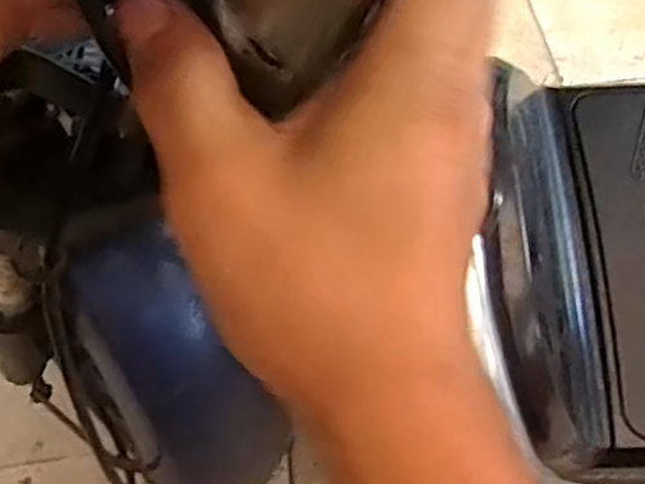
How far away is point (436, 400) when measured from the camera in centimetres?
18.1

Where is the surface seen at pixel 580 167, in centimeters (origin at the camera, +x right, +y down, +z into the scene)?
(17.3, -5.0, 48.9)

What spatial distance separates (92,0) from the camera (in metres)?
0.19

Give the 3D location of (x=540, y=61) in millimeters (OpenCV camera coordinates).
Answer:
(303, -250, 1004)

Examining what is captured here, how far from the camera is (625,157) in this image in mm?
492

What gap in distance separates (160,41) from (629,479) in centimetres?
40.2

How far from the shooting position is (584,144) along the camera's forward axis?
0.49m

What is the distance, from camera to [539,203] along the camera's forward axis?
0.47 m

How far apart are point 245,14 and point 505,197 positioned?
20.8 centimetres

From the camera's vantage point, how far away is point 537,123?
19.47 inches

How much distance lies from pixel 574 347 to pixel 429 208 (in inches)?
11.75

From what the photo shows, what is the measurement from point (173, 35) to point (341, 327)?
0.284ft

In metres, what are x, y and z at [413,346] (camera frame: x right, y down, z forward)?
(0.022, 0.024, 0.178)

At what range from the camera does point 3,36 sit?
19.7 cm

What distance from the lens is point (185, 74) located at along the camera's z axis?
187mm

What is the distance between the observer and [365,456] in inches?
7.07

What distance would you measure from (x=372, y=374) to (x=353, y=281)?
2.2 cm

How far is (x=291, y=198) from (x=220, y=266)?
0.02m
